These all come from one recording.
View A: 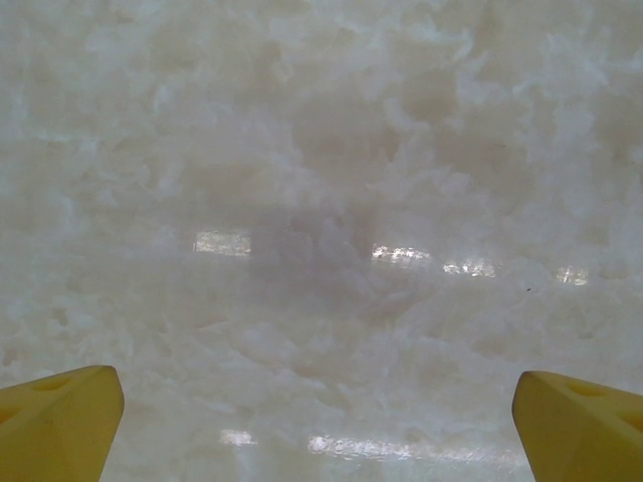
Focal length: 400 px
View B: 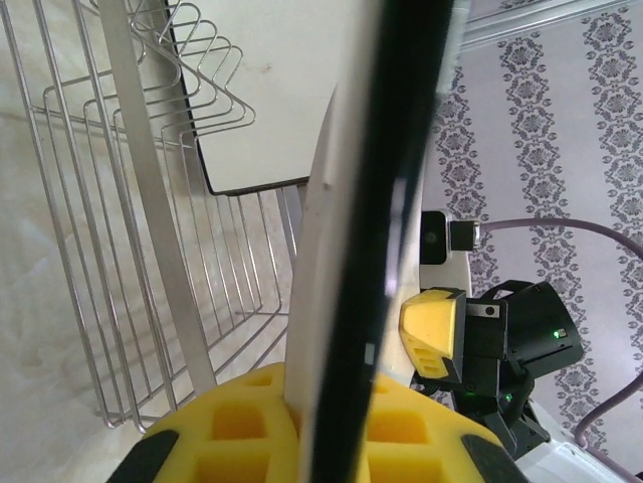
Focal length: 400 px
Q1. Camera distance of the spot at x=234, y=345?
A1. 46.5 centimeters

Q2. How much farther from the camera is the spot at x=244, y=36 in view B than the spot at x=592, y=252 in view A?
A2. 12.1 centimeters

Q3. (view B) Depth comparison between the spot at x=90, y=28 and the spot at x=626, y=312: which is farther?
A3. The spot at x=626, y=312

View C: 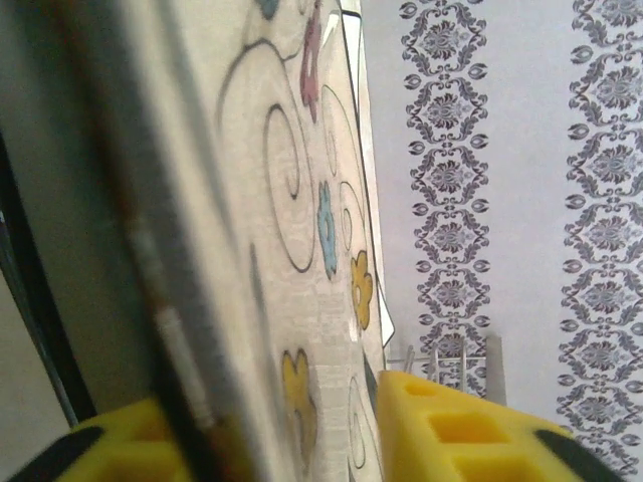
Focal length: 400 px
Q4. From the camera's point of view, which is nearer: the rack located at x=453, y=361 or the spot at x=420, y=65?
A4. The spot at x=420, y=65

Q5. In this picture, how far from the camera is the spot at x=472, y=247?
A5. 38.3 centimeters

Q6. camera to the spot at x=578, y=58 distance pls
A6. 31.2 centimeters

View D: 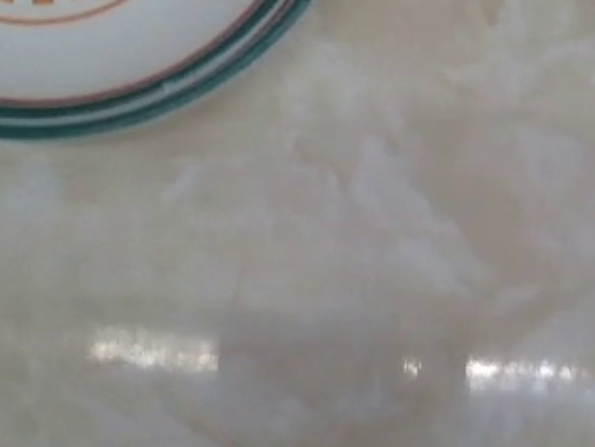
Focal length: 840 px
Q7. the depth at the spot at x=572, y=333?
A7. 27.2 centimeters

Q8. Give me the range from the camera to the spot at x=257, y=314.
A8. 27.8 centimeters

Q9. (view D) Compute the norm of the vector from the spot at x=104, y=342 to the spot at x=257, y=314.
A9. 5.1 centimeters

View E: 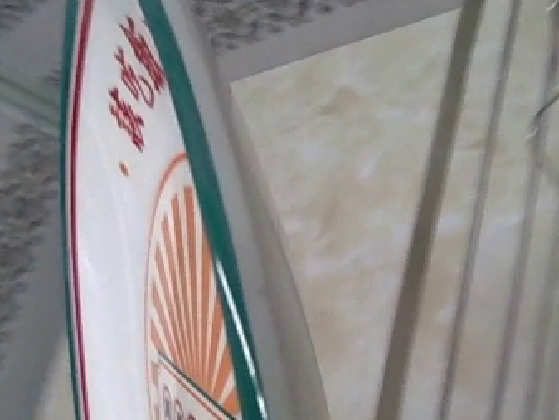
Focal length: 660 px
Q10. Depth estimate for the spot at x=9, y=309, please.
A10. 77.1 centimeters

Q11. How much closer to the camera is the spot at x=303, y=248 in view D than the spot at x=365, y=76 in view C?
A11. 8.6 centimeters

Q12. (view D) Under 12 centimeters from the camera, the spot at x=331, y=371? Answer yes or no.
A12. No

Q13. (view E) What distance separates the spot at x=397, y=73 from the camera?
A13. 49.0 centimeters

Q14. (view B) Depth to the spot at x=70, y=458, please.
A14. 23.5 centimeters

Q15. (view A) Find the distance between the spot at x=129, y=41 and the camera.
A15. 25.5 centimeters

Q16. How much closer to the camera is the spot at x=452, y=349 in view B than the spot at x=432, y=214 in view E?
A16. 19.2 centimeters

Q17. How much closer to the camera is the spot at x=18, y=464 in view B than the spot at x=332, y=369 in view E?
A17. 21.8 centimeters

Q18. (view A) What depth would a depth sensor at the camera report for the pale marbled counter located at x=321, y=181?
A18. 26.6 centimeters

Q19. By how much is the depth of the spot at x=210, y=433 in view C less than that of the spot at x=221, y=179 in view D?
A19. 21.9 centimeters

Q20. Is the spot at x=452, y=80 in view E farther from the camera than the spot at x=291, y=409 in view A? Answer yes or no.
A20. Yes

